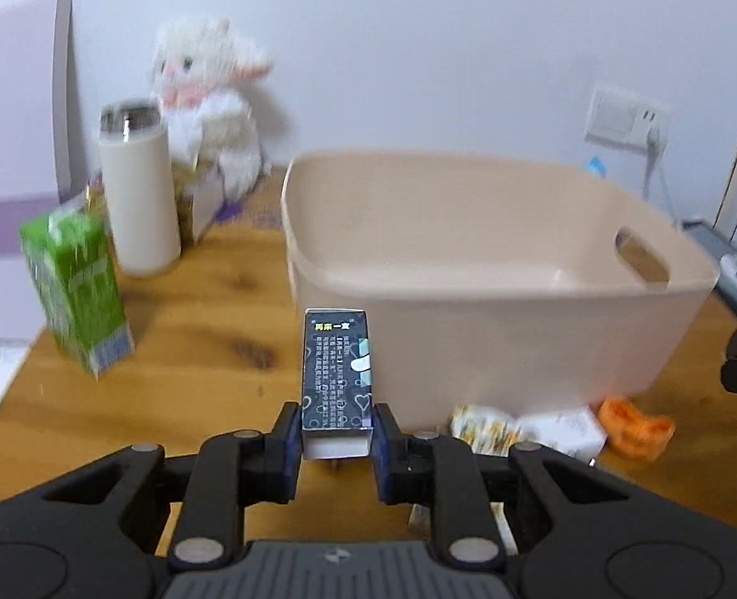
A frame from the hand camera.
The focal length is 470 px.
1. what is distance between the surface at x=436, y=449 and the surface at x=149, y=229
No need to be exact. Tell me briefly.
It's about 368 millimeters.
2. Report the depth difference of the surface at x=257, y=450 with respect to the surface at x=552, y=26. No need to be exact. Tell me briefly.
Something like -463 millimeters.
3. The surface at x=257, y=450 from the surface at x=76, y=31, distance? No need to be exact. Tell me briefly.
Somewhere around 688 millimeters.
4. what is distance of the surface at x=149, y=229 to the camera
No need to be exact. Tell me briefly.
It's 384 millimeters away.
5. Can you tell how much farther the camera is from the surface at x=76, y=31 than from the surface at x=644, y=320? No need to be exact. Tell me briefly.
About 241 millimeters further away.
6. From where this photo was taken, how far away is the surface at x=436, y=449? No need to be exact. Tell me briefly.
Around 98 millimeters.
